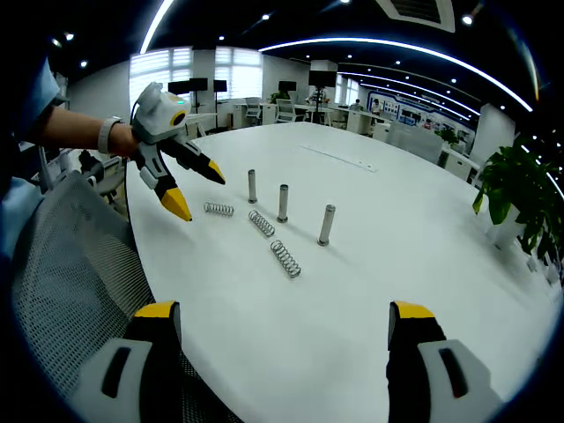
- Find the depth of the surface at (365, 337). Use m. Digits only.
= 0.149
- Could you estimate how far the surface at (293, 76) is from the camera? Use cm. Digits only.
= 490.5
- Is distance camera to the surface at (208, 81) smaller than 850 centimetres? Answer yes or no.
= Yes.
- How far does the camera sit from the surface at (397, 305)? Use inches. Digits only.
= 3.5
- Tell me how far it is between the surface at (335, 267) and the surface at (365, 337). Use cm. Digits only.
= 9.7
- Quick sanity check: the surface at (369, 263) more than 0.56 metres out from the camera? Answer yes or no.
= No.
